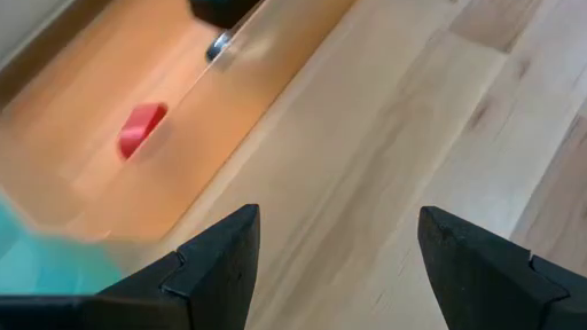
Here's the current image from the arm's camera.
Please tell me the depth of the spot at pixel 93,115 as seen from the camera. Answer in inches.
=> 9.9 inches
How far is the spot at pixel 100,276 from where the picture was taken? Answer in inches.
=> 8.0 inches
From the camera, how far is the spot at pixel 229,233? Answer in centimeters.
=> 8.6 centimeters
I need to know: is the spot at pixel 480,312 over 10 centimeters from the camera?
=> no
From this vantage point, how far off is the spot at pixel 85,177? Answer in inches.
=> 9.2 inches
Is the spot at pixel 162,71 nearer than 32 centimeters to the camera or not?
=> yes
